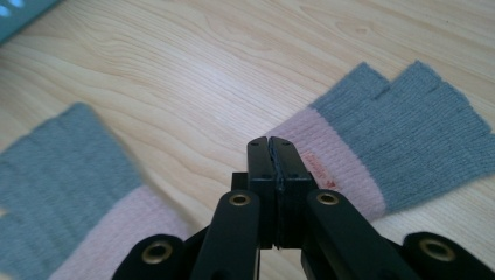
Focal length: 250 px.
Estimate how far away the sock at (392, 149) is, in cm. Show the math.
Physical span ~ 10.0 cm
Opposite edges: (341, 81), (428, 198)
Apparent span = sqrt((428 - 341)**2 + (198 - 81)**2) = 146 px
Depth = focal length * physical span / apparent span = 250 * 10.0 / 146 = 17.1 cm
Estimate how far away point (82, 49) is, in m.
0.239
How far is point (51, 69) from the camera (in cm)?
23.0
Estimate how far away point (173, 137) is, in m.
0.195
